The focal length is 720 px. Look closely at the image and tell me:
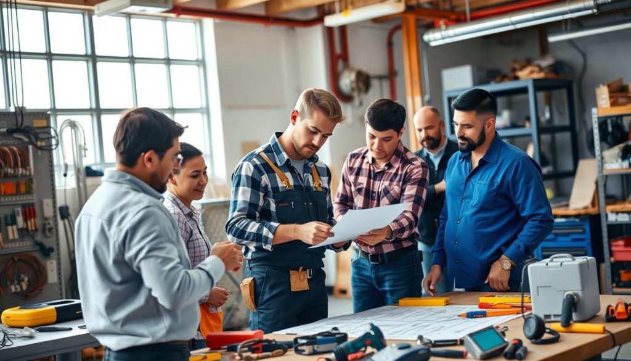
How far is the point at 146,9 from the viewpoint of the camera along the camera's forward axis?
17.5 ft

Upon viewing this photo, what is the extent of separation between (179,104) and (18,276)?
2.63 metres

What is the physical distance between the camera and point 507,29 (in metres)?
6.73

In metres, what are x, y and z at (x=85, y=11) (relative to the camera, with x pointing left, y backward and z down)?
(2.12, -6.65, -1.56)

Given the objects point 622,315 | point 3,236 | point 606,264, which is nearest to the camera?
point 622,315

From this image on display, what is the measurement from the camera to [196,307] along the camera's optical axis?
2070 mm

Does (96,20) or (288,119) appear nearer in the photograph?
(96,20)

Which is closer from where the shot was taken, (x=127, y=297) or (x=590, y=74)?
(x=127, y=297)

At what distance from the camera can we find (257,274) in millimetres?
2885

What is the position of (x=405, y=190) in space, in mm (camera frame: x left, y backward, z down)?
(-416, -3342, 46)

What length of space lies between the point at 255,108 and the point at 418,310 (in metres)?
5.22

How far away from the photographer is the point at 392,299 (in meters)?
3.28

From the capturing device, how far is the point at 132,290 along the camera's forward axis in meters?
1.97

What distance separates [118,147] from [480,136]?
1.78 meters

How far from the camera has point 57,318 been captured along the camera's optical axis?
3580mm

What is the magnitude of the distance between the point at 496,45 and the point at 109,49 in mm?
5234

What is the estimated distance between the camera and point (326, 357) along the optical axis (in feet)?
7.06

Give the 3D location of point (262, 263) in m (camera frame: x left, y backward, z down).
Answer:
(0.21, -2.88, 0.33)

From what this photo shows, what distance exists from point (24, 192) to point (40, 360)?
169 centimetres

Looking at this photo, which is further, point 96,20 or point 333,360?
point 96,20

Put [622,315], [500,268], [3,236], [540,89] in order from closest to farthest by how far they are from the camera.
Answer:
[622,315], [500,268], [3,236], [540,89]

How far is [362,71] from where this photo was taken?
8039mm

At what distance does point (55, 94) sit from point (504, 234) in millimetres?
4703
